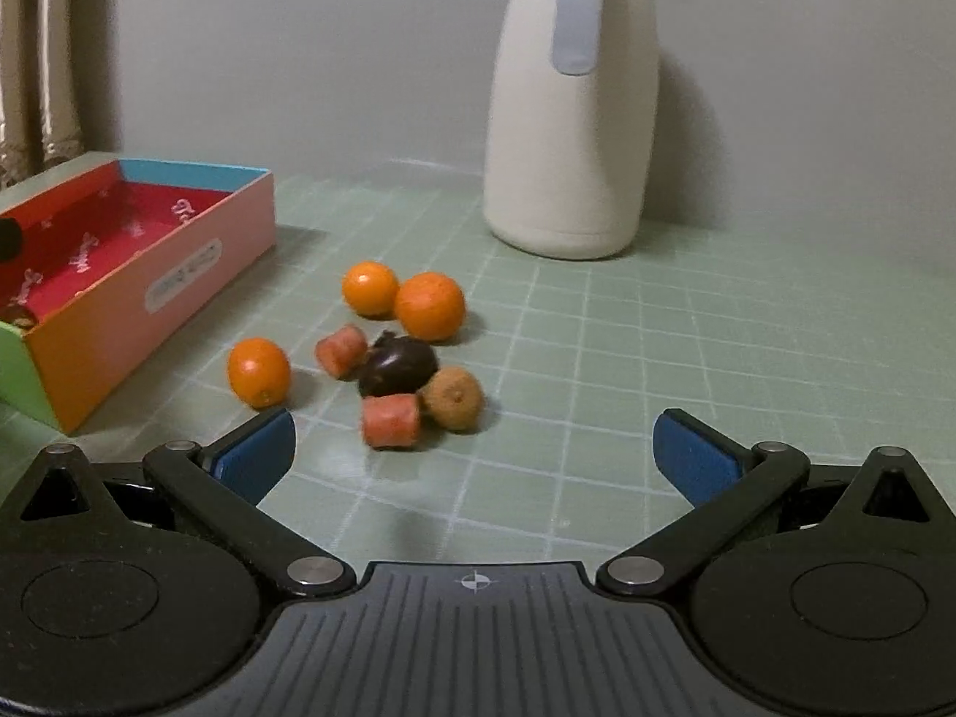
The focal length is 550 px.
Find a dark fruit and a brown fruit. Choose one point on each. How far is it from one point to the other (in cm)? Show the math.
Dark fruit: at (399, 361), depth ≈ 23.5 cm
Brown fruit: at (452, 397), depth ≈ 23.4 cm
Difference in the image plane ≈ 2.8 cm
Depth difference = 23.5 − 23.4 = 0.1 cm
Straight-line distance = √(difference in the image plane² + depth difference²) = √(2.8² + 0.1²) = 2.8 cm
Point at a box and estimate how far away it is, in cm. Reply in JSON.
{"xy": [110, 280], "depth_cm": 22.3}
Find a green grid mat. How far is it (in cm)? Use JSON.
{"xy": [696, 361], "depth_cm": 30.1}
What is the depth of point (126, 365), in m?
0.24
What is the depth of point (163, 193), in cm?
40.1
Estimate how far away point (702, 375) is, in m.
0.29
